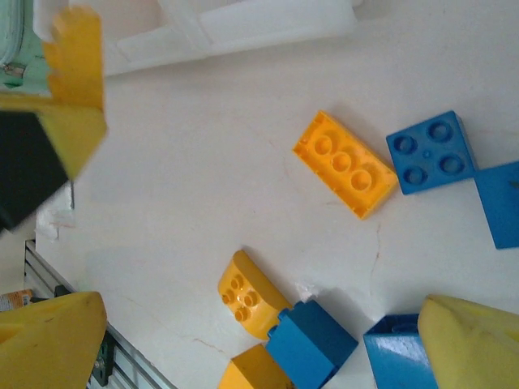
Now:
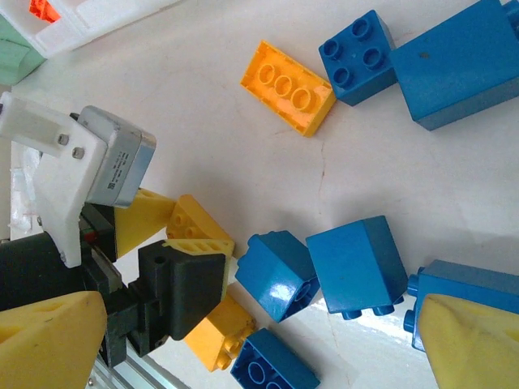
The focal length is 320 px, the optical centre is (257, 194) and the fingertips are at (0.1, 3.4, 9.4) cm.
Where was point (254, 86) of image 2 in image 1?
[308, 156]
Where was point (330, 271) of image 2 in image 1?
[389, 375]
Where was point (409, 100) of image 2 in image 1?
[494, 226]
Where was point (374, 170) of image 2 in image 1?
[435, 264]
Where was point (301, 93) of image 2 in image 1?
[361, 175]
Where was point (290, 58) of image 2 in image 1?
[352, 136]
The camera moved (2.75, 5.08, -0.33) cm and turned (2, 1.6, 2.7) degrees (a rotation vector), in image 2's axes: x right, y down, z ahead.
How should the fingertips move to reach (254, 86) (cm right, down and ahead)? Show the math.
In image 1: (308, 156)
Lens distortion: small
With the camera's turn undone = (308, 156) rotated by (-2, -1.6, -2.7) degrees = (297, 165)
Disparity in y = 165 − 86 = 79 px
Pixels from centre = 165 − 194 = -29 px
Depth = (focal length × move down − pixels from centre × move ahead) ÷ disparity = (320 × 5.08 − (-29) × (-0.33)) ÷ 79 = (1625.6 − 9.57) ÷ 79 = 1616.03 ÷ 79 = 20.5 cm
Right of the camera = (x − centre x) × depth ÷ focal length = (254 − 257) × 20.5 ÷ 320 = -0.2 cm
Down from the camera = (y − centre y) × depth ÷ focal length = (86 − 194) × 20.5 ÷ 320 = -6.9 cm
From the fingertips = (right, down, depth) − fingertips = (-0.2, -6.9, 20.5) − (0.1, 3.4, 9.4) = (-0.3, -10.3, 11.1) cm
If I closed now, would that point be between the fingertips? no
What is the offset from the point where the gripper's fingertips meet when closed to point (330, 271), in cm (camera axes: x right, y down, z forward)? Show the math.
In image 1: (389, 375)
Lens distortion: small
With the camera's turn undone = (389, 375) rotated by (-2, -1.6, -2.7) degrees = (390, 382)
Disparity in y = 382 − 271 = 111 px
Pixels from centre = 382 − 194 = 188 px
Depth = (focal length × move down − pixels from centre × move ahead) ÷ disparity = (320 × 5.08 − 188 × (-0.33)) ÷ 111 = (1625.6 − (-62.04)) ÷ 111 = 1687.64 ÷ 111 = 15.2 cm
Right of the camera = (x − centre x) × depth ÷ focal length = (330 − 257) × 15.2 ÷ 320 = 3.5 cm
Down from the camera = (y − centre y) × depth ÷ focal length = (271 − 194) × 15.2 ÷ 320 = 3.7 cm
From the fingertips = (right, down, depth) − fingertips = (3.5, 3.7, 15.2) − (0.1, 3.4, 9.4) = (3.4, 0.3, 5.8) cm
If I closed now, would that point be between the fingertips? no
